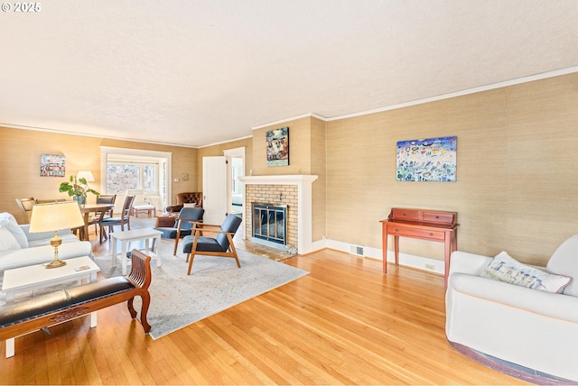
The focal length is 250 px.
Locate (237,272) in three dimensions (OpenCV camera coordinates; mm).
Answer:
(-747, 1150, 3562)

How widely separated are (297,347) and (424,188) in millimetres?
2943

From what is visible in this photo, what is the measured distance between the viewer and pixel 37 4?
1.72 m

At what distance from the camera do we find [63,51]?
236 centimetres

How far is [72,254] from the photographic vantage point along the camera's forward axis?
2.97 metres

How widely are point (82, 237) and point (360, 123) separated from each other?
18.6 ft

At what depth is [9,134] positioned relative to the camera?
5.39 meters

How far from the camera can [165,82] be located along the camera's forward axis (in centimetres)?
309

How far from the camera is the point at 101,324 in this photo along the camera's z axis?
7.51ft

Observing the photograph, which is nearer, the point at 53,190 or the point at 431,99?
the point at 431,99

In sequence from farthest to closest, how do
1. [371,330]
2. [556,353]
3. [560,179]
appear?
[560,179] > [371,330] > [556,353]

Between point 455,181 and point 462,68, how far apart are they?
1470 mm

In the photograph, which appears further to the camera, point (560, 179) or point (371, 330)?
point (560, 179)

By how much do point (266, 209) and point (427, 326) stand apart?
3405mm

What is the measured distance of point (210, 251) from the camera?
11.8 feet

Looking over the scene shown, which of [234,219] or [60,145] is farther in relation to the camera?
[60,145]

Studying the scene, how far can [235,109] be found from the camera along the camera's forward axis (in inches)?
167

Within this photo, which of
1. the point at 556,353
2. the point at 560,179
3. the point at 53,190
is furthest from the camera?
the point at 53,190

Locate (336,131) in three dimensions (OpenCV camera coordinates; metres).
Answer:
(0.90, -1.18, 4.71)

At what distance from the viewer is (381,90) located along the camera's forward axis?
337cm

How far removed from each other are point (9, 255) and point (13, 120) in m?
4.09

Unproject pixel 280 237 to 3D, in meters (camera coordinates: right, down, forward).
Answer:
(-0.17, 0.87, 4.82)

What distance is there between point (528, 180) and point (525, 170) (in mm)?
124
